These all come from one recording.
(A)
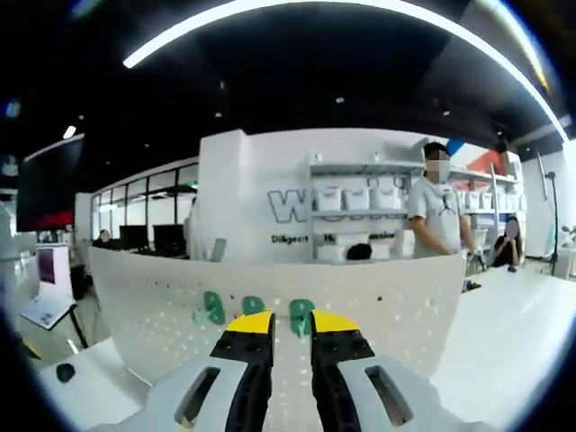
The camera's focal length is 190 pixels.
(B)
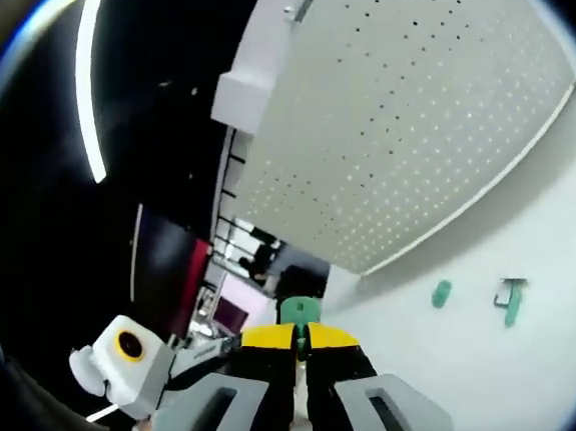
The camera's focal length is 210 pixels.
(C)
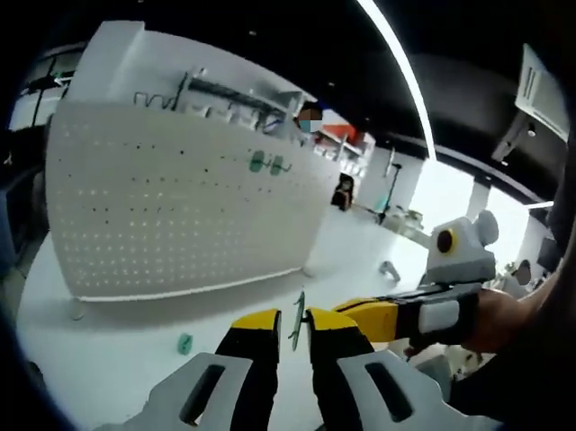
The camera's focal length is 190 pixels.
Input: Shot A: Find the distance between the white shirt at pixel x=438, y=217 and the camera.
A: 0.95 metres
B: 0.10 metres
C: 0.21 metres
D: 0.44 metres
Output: A
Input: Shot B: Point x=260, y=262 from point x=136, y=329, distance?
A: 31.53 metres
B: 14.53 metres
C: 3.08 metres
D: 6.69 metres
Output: C
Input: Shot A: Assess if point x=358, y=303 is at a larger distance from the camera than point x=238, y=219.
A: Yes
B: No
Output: B
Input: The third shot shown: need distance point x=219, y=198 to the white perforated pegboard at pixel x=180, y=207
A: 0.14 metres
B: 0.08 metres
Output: B
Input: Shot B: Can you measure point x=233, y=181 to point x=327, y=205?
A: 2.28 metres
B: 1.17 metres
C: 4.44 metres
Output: C
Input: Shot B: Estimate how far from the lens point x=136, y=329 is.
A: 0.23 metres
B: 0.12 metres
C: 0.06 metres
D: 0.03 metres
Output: B
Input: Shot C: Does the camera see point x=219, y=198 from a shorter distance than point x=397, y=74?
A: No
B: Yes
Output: B
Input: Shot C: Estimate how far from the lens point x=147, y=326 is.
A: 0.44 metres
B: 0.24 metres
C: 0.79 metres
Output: B
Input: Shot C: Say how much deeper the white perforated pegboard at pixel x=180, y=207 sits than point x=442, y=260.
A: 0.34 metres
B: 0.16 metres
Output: B
